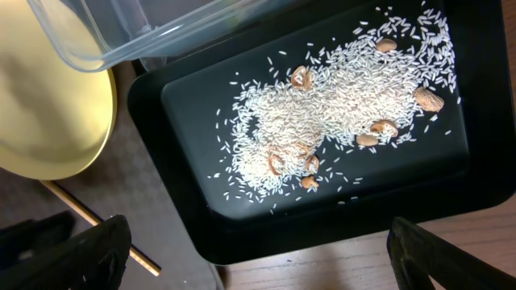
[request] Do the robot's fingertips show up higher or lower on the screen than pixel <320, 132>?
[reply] lower
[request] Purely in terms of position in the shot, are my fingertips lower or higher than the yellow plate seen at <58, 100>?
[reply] lower
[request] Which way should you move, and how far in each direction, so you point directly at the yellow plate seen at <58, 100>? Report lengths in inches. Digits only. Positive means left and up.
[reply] [7.9, 0.1]
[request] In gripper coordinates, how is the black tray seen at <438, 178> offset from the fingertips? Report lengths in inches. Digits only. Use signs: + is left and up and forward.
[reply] [-6.6, -2.2, 5.2]
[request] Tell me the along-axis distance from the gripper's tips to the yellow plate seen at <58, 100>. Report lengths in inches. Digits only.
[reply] 7.2
